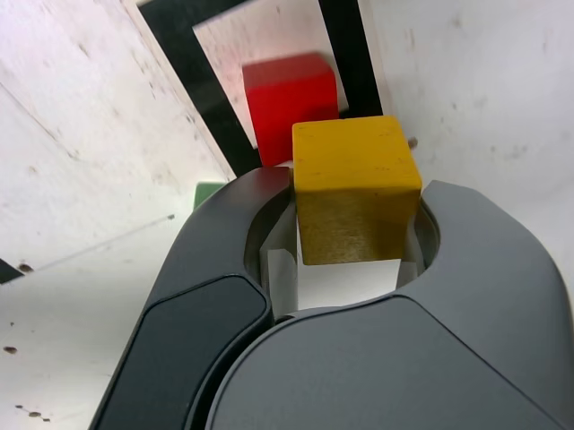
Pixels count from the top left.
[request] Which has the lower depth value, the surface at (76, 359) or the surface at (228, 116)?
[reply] the surface at (228, 116)
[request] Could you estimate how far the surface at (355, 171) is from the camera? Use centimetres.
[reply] ~10.7 centimeters
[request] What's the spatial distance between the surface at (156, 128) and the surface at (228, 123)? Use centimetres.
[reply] ~4.0 centimeters
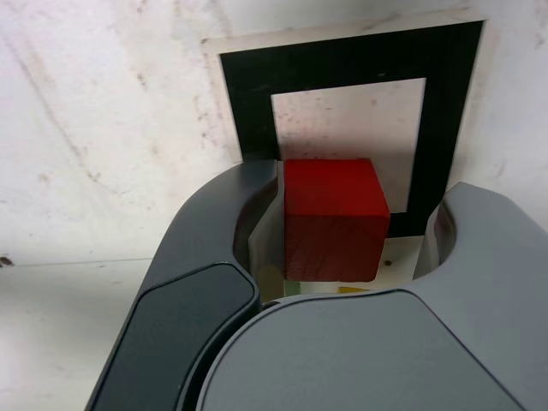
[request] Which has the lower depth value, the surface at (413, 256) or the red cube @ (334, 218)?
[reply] the red cube @ (334, 218)
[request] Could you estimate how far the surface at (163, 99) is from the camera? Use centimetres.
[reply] ~13.9 centimeters
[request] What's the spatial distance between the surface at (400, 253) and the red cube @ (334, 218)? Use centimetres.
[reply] ~9.1 centimeters
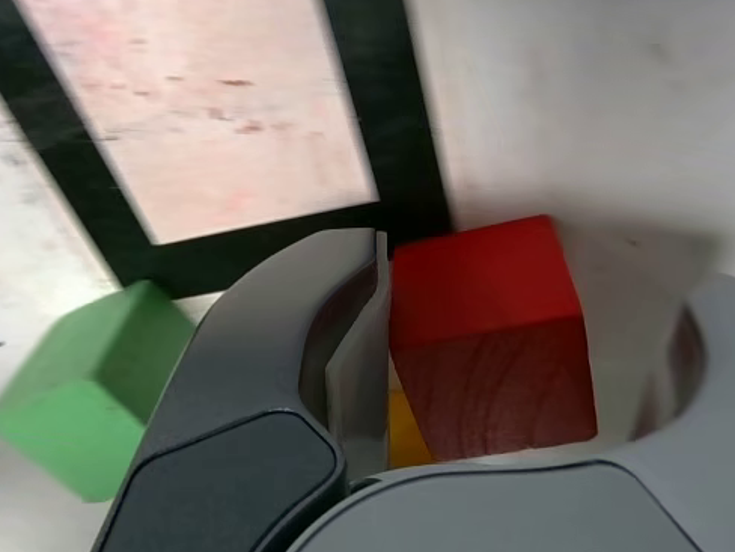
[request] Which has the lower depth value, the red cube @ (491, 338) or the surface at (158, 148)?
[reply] the red cube @ (491, 338)
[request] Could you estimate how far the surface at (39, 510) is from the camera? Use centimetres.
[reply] ~24.1 centimeters
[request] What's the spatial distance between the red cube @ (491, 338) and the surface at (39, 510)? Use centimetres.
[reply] ~22.1 centimeters
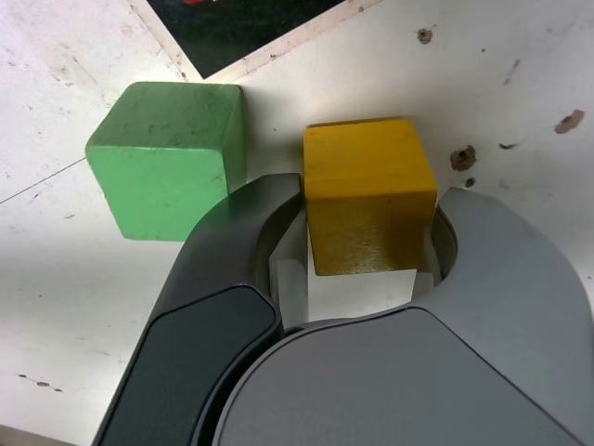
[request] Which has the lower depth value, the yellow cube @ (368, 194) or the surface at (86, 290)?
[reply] the yellow cube @ (368, 194)
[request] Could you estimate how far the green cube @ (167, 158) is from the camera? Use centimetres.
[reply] ~10.3 centimeters
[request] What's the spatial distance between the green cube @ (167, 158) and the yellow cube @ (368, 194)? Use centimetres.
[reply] ~5.8 centimeters
